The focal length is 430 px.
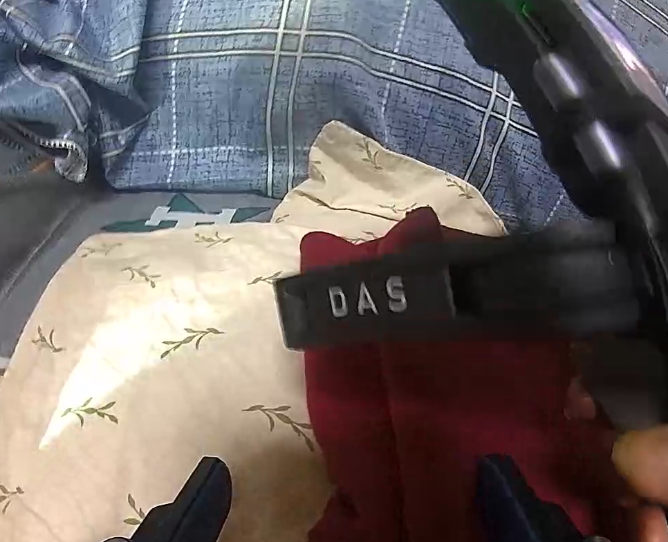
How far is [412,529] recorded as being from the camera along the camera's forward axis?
0.09m

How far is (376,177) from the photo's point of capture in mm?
236

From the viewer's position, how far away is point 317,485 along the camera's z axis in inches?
4.44

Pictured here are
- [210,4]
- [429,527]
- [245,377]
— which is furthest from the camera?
[210,4]

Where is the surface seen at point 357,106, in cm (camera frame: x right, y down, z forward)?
(1.2, -9.3, 22.9)

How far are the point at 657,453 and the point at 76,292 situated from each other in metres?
0.21

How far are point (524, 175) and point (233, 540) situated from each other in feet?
0.83

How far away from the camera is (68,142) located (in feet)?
0.67

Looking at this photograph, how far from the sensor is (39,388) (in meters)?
0.12

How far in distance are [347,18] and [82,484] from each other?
0.24m

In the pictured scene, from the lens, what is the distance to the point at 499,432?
0.370 ft

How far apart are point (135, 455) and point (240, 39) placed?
214 millimetres

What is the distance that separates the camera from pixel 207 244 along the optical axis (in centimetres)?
19.7

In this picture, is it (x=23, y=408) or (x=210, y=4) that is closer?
(x=23, y=408)

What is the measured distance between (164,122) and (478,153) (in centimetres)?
18.9

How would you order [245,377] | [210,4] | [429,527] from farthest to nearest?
1. [210,4]
2. [245,377]
3. [429,527]

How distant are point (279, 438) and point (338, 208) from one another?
0.14 m

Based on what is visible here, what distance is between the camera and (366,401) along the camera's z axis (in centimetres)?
12.6

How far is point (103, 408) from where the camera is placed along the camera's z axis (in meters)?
0.12

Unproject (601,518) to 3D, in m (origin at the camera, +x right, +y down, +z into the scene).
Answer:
(0.076, 0.066, 0.088)

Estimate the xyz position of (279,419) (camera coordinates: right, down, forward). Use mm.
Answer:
(-17, 46, 127)

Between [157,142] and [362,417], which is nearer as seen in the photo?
[362,417]
